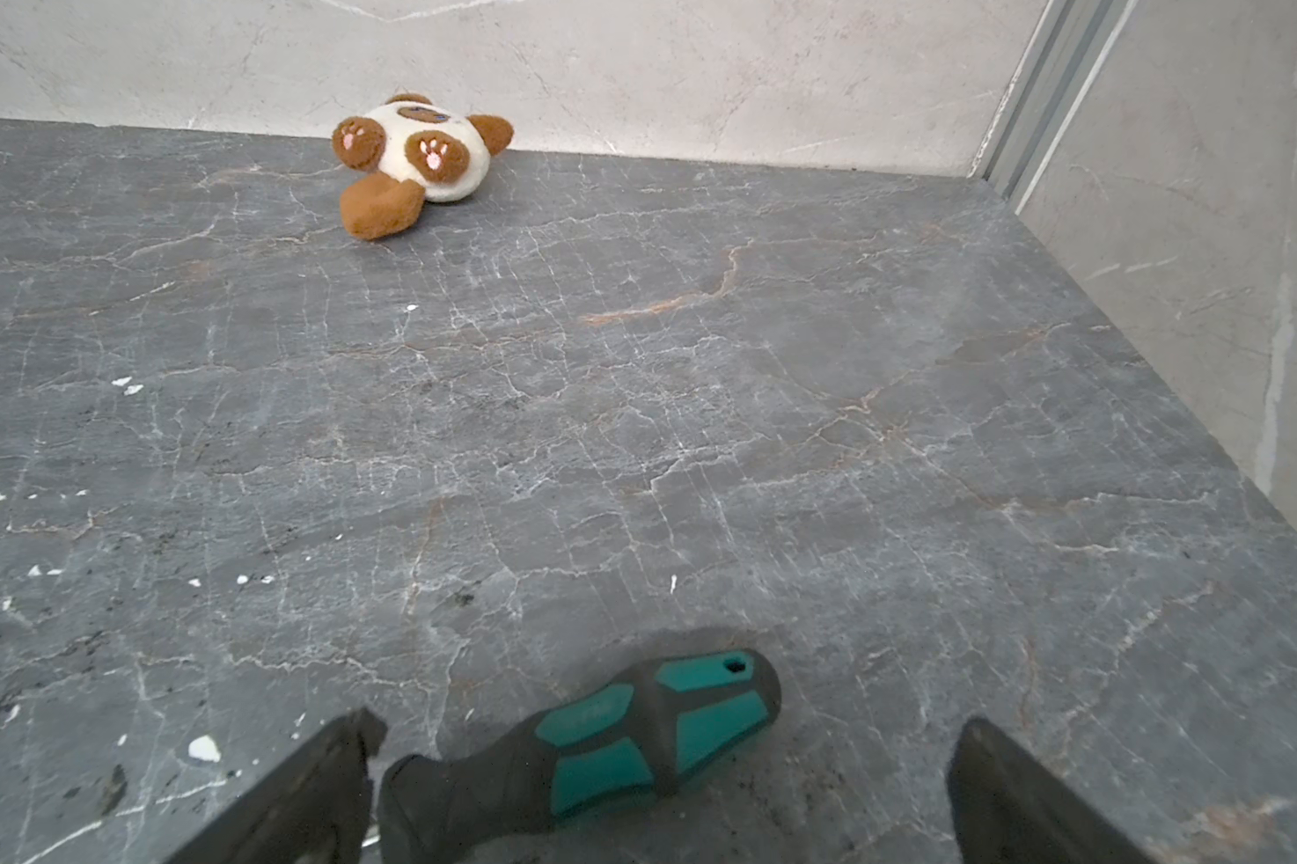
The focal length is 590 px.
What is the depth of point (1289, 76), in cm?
29.4
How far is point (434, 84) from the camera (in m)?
0.39
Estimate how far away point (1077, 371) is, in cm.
29.9
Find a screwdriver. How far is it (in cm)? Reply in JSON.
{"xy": [608, 750], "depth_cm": 14.1}
